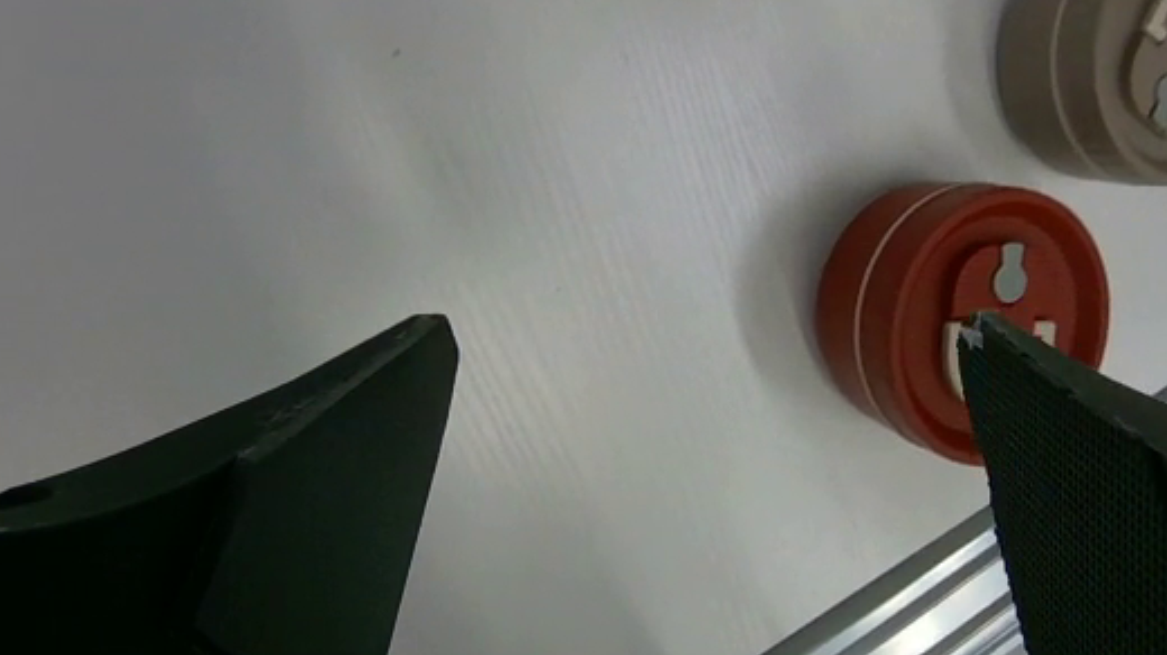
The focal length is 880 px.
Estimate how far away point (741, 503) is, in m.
0.386
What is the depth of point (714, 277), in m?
0.370
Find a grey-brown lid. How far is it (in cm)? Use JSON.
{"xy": [1138, 41], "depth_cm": 37.3}
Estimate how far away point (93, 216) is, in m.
0.278
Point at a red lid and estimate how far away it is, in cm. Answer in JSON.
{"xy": [930, 256], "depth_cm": 34.2}
